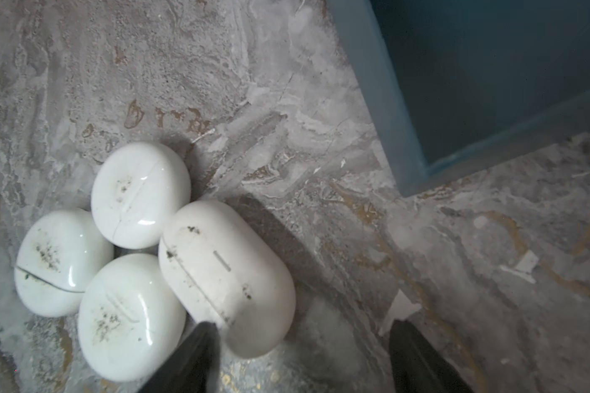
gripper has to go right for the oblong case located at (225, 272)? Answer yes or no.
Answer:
No
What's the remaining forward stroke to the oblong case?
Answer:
The oblong case is 1.7 centimetres ahead.
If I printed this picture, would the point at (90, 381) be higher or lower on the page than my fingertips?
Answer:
In the picture, the point at (90, 381) appears lower than the fingertips.
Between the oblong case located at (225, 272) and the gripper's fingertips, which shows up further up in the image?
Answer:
The oblong case located at (225, 272) is further up in the image.
